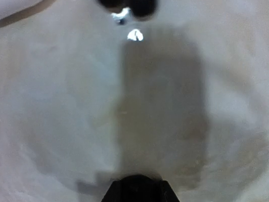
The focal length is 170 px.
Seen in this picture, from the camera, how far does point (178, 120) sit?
0.083 m

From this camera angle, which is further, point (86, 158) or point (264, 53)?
point (86, 158)

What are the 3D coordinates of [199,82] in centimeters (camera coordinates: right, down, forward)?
(3.1, -0.9, 7.8)

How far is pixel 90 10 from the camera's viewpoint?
0.242ft

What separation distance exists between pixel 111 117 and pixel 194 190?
0.069m

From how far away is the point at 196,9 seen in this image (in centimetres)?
7.0

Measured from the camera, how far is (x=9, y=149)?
9.9 centimetres

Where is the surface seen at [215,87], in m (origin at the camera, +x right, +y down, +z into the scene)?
(0.040, -0.006, 0.078)

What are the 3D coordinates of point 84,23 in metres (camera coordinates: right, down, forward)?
(-0.025, -0.037, 0.076)

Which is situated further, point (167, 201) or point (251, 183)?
point (251, 183)

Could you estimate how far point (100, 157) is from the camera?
9.2cm

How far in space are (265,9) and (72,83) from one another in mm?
111

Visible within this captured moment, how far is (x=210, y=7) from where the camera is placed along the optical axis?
6.9 cm

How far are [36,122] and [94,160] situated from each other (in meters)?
0.041

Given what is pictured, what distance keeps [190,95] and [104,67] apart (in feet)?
0.143

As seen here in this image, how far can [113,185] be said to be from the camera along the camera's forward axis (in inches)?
3.35

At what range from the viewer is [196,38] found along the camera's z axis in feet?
0.240

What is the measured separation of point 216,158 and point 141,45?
74 mm

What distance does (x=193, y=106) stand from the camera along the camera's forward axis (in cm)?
8.1

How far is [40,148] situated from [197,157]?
0.309 ft

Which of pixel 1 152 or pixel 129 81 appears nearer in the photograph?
pixel 129 81
